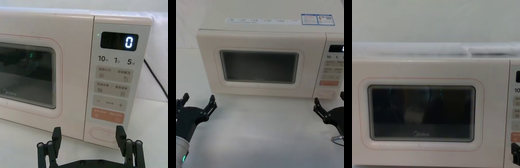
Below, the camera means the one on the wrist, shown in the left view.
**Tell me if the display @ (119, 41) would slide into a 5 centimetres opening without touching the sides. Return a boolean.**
true

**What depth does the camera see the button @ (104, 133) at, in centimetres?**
26.6 centimetres

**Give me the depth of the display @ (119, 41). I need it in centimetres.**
19.9 centimetres

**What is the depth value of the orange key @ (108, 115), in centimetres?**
24.8 centimetres

